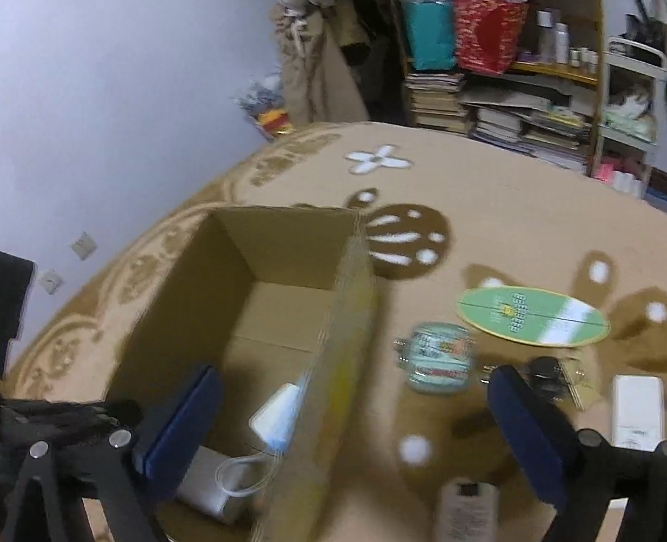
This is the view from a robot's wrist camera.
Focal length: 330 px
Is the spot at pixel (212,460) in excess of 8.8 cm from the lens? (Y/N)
Y.
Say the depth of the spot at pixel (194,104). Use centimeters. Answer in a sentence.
The z-distance from the camera to the spot at pixel (194,104) is 109.3 cm.
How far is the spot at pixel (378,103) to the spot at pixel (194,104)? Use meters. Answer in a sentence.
The distance separating the spot at pixel (378,103) and the spot at pixel (194,104) is roughly 0.727 m.
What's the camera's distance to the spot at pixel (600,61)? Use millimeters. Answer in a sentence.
Seen from the camera, the spot at pixel (600,61) lies at a depth of 546 mm.
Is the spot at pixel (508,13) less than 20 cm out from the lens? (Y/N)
N.
